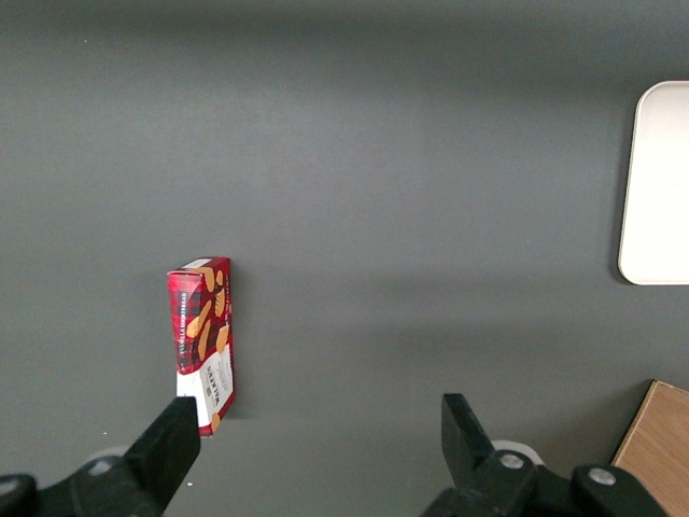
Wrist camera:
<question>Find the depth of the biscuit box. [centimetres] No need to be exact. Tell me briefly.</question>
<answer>Around 47 cm.</answer>
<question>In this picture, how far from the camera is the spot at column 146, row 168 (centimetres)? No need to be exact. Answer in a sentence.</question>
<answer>It's roughly 52 cm from the lens.</answer>
